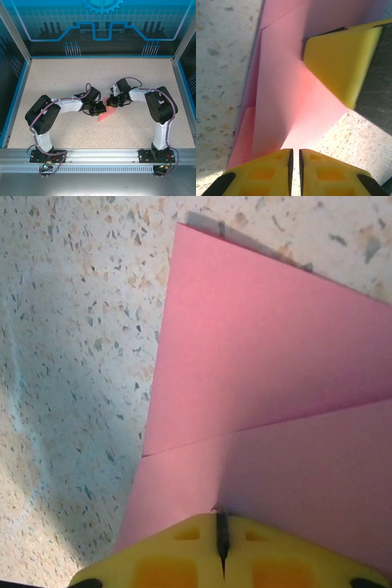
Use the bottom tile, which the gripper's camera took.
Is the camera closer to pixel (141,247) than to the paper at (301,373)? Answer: no
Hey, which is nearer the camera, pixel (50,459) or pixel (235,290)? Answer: pixel (235,290)
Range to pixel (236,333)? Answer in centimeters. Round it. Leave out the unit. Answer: 8
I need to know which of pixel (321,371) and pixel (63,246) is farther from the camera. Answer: pixel (63,246)
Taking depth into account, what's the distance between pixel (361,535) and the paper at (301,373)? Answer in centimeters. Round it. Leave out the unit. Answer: 3
